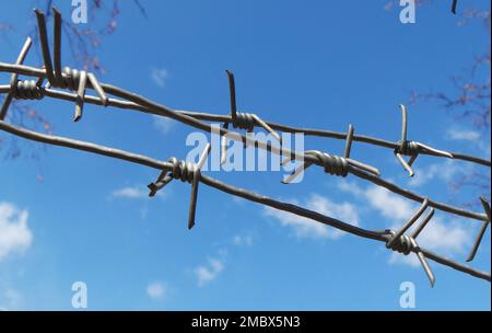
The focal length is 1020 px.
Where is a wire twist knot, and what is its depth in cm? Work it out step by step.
Position in the image: (331, 163)
Opposite edges: (306, 151), (348, 171)
Size in pixels = sqrt((348 - 306)^2 + (171 - 151)^2) = 47 px
Physical size ≈ 2.1 cm
Depth = focal length * physical size / size in pixels = 1020 * 2.1 / 47 = 45.6 cm
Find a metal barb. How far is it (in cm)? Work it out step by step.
Position in the image: (196, 186)
Opposite edges: (188, 229), (207, 144)
Size in pixels = sqrt((207 - 188)^2 + (229 - 144)^2) = 87 px
Physical size ≈ 3.7 cm
Depth = focal length * physical size / size in pixels = 1020 * 3.7 / 87 = 43.4 cm
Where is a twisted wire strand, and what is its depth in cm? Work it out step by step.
Position in the image: (27, 90)
Opposite edges: (14, 90), (44, 92)
Size in pixels = sqrt((44 - 14)^2 + (92 - 90)^2) = 30 px
Physical size ≈ 1.3 cm
Depth = focal length * physical size / size in pixels = 1020 * 1.3 / 30 = 44.2 cm
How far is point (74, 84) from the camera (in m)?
0.435
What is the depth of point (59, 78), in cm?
43.0
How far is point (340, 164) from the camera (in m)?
0.459
